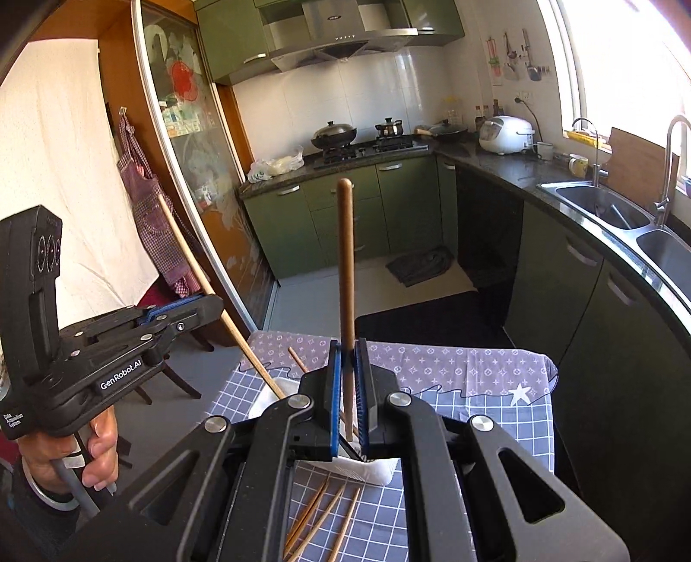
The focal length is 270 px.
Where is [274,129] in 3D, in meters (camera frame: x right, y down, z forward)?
(-0.539, -1.207, 1.770)

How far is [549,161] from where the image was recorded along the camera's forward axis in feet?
3.142

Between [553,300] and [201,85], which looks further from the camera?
[201,85]

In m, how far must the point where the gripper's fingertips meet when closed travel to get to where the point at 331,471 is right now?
0.278

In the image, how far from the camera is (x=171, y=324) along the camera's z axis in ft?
0.432

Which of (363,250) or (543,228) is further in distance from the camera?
(363,250)

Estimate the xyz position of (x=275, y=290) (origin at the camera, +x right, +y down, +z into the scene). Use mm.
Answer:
(-515, 41, 1973)

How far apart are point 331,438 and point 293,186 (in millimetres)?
1660

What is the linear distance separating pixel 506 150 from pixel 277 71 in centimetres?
168.8

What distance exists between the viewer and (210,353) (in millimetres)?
1599

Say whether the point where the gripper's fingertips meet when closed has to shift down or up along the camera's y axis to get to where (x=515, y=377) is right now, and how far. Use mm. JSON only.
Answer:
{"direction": "down", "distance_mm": 113}

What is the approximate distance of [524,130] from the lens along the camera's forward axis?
0.993 metres

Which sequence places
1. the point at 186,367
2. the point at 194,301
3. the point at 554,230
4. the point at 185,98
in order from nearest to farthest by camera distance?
the point at 194,301 < the point at 554,230 < the point at 185,98 < the point at 186,367

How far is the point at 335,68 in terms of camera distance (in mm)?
1517

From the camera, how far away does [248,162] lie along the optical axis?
1.786 meters

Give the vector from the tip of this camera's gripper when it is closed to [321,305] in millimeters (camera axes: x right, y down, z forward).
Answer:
(-146, 97, 1636)

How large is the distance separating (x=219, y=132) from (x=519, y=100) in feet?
6.190

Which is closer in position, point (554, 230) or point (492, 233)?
point (554, 230)

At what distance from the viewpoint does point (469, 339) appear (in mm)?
1230

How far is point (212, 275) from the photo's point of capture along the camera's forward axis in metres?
1.265

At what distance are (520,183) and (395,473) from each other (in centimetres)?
97.9

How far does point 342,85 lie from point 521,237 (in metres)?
1.679

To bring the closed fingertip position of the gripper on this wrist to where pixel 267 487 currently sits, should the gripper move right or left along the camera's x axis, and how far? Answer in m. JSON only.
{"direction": "left", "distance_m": 0.019}

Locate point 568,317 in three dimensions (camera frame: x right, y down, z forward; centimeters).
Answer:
(71.9, 10.4, 61.9)

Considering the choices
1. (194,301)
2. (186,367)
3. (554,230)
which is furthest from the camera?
(186,367)

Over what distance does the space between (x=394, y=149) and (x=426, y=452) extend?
1765 millimetres

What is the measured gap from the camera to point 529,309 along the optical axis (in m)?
0.881
